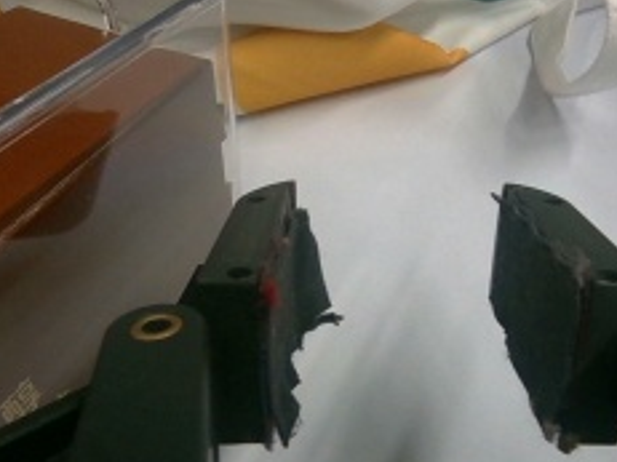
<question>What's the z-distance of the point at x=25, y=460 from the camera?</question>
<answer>5.9 centimeters</answer>
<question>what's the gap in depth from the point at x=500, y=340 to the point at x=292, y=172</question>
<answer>4.0 centimeters</answer>
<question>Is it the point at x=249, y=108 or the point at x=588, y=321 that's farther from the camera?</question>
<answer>the point at x=249, y=108</answer>
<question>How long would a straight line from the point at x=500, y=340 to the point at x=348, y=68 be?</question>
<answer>10.4 centimeters</answer>
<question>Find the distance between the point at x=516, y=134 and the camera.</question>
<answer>19.8 centimeters</answer>
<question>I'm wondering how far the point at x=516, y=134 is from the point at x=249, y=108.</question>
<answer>9.2 centimeters</answer>
